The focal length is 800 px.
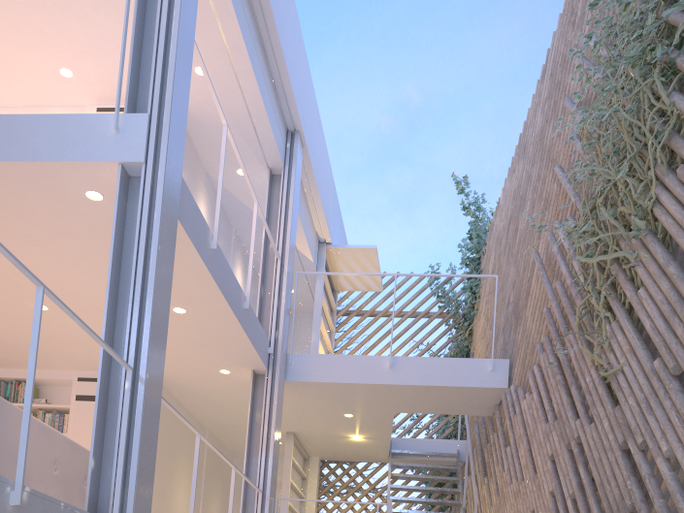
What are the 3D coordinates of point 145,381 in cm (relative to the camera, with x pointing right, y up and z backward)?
(-62, -37, -256)

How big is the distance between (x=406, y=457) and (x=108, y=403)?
380 cm

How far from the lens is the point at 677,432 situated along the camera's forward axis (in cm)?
186

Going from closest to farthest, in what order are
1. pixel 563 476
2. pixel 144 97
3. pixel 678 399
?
pixel 678 399 < pixel 563 476 < pixel 144 97

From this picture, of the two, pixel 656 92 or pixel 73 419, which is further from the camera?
pixel 73 419

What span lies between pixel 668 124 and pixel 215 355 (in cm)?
267

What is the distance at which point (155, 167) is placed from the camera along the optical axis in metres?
2.91

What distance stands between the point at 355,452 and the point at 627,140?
394cm

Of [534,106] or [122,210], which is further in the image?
[534,106]

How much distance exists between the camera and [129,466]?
2.46 meters

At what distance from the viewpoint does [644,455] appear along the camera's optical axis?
6.87 feet

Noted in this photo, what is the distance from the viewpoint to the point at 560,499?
9.30 feet

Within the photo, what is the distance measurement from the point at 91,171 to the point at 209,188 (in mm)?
2240

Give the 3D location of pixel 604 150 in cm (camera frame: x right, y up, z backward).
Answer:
(81, 30, -277)

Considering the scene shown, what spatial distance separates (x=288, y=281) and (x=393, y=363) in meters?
0.74

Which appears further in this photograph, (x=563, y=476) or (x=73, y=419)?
(x=73, y=419)

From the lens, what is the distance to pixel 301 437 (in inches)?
226

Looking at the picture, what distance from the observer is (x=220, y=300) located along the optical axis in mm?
3766

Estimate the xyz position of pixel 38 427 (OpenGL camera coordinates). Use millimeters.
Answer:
(-1011, -532, -2668)

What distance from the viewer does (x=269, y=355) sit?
15.0ft

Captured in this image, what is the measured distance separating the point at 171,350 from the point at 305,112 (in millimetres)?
1633

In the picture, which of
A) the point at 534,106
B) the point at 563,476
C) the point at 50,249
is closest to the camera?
the point at 563,476

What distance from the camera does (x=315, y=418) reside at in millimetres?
5275
